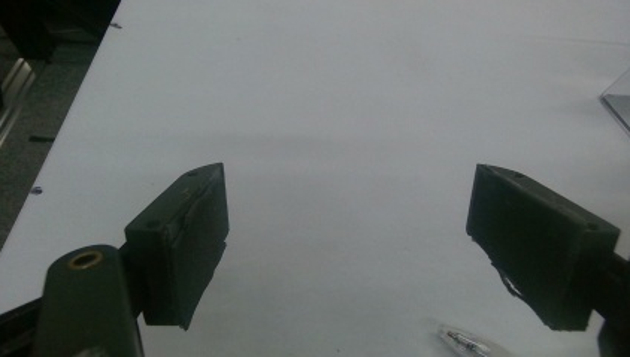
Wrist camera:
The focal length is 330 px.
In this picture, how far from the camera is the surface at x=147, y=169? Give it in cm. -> 14.8
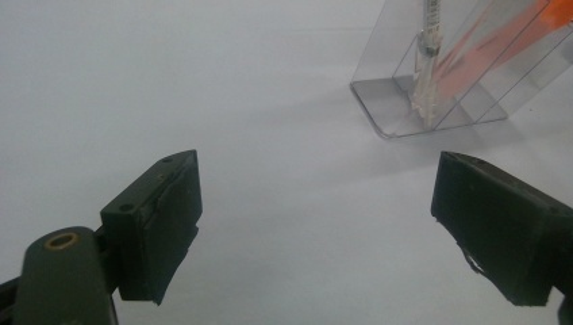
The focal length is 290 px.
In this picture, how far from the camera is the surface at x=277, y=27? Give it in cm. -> 25.8
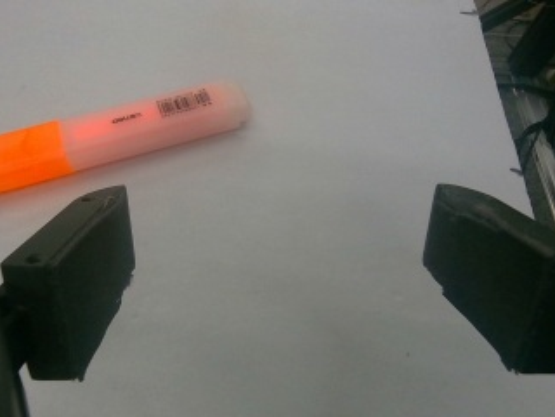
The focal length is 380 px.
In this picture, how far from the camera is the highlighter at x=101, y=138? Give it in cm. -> 15.2
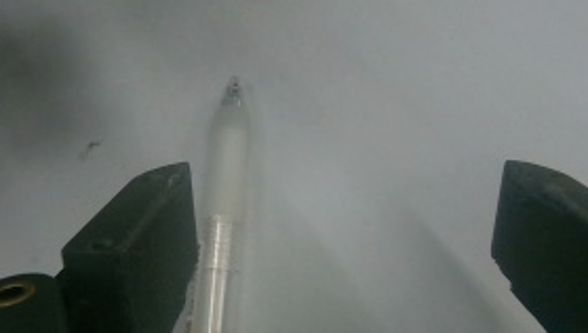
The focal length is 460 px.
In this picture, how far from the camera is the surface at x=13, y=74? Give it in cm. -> 17.1
